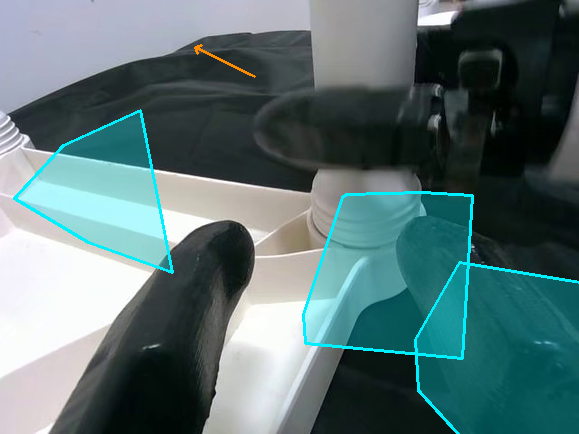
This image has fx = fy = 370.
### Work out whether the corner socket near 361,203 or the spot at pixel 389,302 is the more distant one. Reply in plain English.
That would be the spot at pixel 389,302.

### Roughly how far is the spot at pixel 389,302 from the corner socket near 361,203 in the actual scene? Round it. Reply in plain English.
Around 6 centimetres, point to point.

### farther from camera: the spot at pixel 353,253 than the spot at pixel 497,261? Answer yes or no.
yes

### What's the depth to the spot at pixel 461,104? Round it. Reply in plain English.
11 centimetres or so.

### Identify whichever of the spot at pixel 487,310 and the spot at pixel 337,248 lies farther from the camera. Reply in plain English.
The spot at pixel 337,248, by depth.

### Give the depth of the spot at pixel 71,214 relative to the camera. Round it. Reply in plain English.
Looks like 24 centimetres.

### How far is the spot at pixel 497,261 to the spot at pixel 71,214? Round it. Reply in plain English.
Around 25 centimetres.

